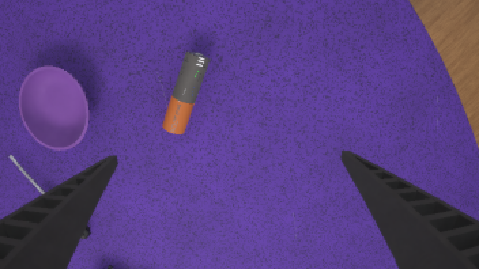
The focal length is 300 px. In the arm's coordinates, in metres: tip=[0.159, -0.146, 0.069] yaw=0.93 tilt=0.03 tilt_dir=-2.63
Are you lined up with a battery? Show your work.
Battery: pixel (185, 93)
Spot straight below the gripper: (232, 88)
Gap right in the image ≈ -0.038 m
Gap up in the image ≈ 0.002 m
Image right, in the arm's axes = (cos(yaw), sin(yaw)) = (cos(0.93), sin(0.93)) = (0.598, 0.802)
Image up, in the arm's axes = (-sin(yaw), cos(yaw)) = (-0.802, 0.598)
Move = gap right * image right + gap up * image up = -0.038 * (0.598, 0.802) + 0.002 * (-0.802, 0.598) = (-0.024, -0.029) m
New position = tip + move = (0.159, -0.146) + (-0.024, -0.029) = (0.135, -0.175) m
Length of the move = sqrt((-0.024)^2 + (-0.029)^2) = 0.038 m
Lined up (within 0.02 m)? 0.038 >= 0.02, so no
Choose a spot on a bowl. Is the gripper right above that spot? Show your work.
Bowl: pixel (53, 108)
Spot straight below the gripper: (232, 88)
Gap right in the image ≈ -0.179 m
Gap up in the image ≈ -0.011 m
Image right, in the arm's axes = (cos(yaw), sin(yaw)) = (cos(0.93), sin(0.93)) = (0.598, 0.802)
Image up, in the arm's axes = (-sin(yaw), cos(yaw)) = (-0.802, 0.598)
Move = gap right * image right + gap up * image up = -0.179 * (0.598, 0.802) + (-0.011) * (-0.802, 0.598) = (-0.098, -0.150) m
New position = tip + move = (0.159, -0.146) + (-0.098, -0.150) = (0.061, -0.296) m
Length of the move = sqrt((-0.098)^2 + (-0.150)^2) = 0.179 m
Lined up (within 0.02 m)? 0.179 >= 0.02, so no
